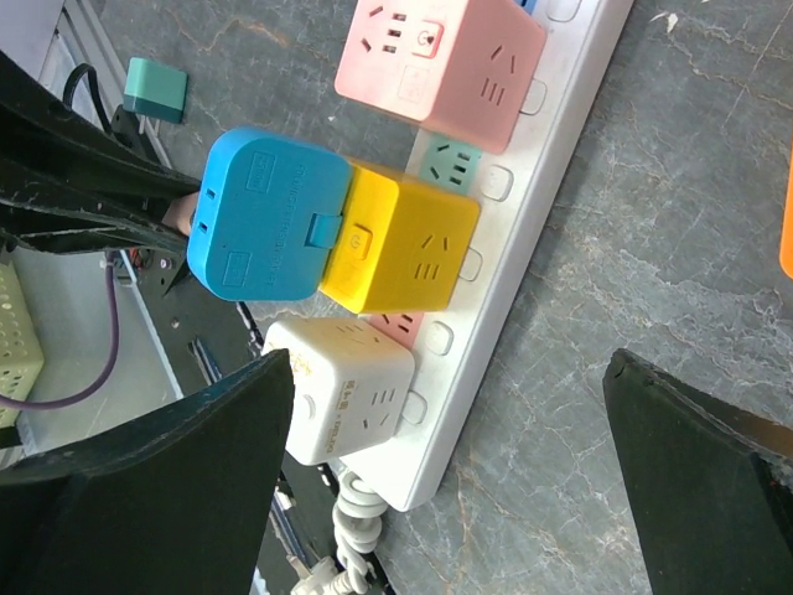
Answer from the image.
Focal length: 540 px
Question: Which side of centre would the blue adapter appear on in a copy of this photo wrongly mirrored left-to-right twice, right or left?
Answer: Left.

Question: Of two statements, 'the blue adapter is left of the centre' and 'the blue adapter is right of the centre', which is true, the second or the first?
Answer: The first.

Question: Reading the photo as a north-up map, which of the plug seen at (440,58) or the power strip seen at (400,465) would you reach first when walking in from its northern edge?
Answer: The plug.

